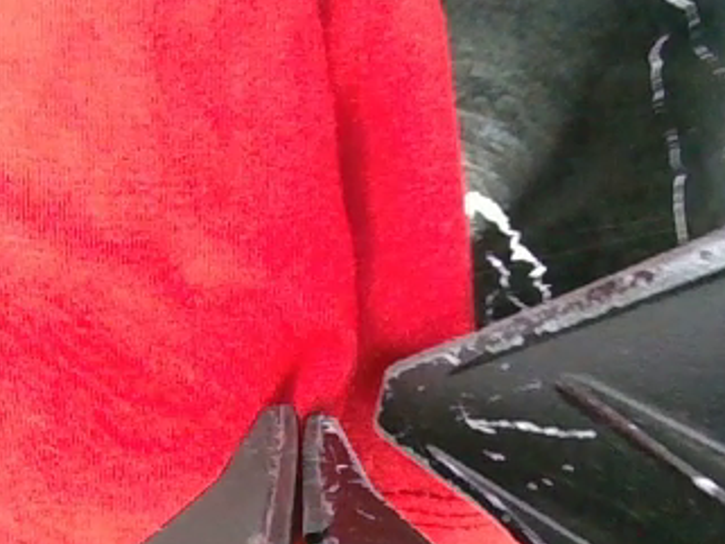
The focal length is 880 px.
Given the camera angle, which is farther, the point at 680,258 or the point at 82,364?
the point at 82,364

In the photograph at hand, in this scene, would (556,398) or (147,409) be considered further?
(147,409)

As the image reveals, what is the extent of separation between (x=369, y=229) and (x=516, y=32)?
0.189 ft

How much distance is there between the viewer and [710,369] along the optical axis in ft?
0.330

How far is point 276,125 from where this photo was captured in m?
0.138

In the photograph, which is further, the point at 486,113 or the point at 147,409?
the point at 486,113

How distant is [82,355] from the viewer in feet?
0.451

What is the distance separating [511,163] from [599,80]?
24 mm

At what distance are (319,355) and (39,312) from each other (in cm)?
4.5

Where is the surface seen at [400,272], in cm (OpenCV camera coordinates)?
(0.6, 0.0, 15.0)

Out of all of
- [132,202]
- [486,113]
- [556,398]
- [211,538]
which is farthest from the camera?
[486,113]

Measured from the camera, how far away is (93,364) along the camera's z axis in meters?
0.138

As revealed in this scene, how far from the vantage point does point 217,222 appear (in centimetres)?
13.7

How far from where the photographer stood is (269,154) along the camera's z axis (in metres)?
0.138

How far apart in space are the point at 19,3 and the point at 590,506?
10.9cm

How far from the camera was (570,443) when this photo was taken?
11.4 centimetres

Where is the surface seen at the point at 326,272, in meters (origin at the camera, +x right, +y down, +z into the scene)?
(-0.006, 0.000, 0.142)

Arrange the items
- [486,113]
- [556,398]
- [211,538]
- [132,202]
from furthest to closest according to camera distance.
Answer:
[486,113] > [132,202] > [556,398] > [211,538]

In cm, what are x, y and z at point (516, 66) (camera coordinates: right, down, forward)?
(3.0, -4.0, 17.8)

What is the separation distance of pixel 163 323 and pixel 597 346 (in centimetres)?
6.7

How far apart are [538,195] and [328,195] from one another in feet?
0.182

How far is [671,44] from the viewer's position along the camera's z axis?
7.03 inches

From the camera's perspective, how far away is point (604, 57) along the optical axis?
17.8 centimetres
